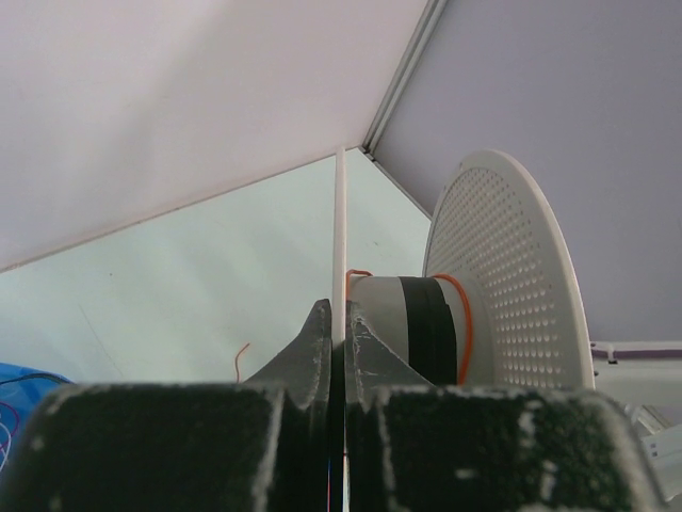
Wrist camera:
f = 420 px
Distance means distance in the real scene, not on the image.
The spot at <255, 72> and the spot at <27, 230> are 40.0 cm apart.
The distance from the camera to the spot at <71, 233> is 62.5 cm.
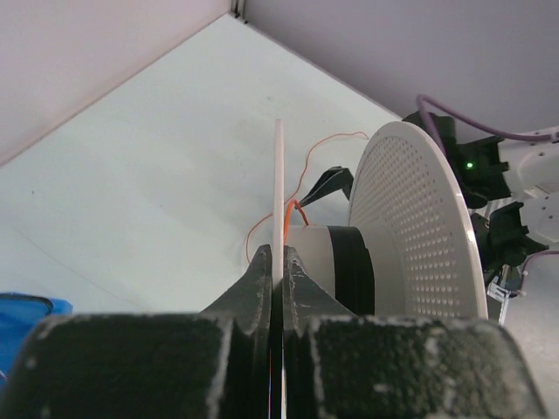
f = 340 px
The spot at <74, 126> and the spot at <168, 276> are 33.2 cm apart.
The distance from the camera to the spot at <168, 276> is 51.9 cm.
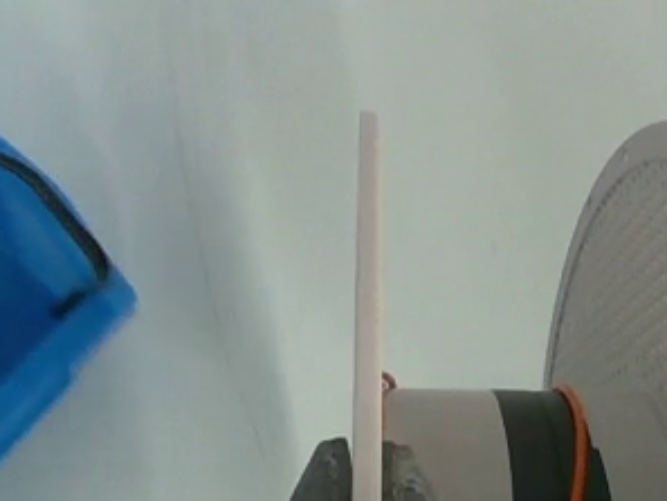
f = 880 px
The spot at <425, 28> and the spot at <81, 466> are 31.0 cm apart.
The distance from the camera to the spot at <513, 176> is 50.3 cm.
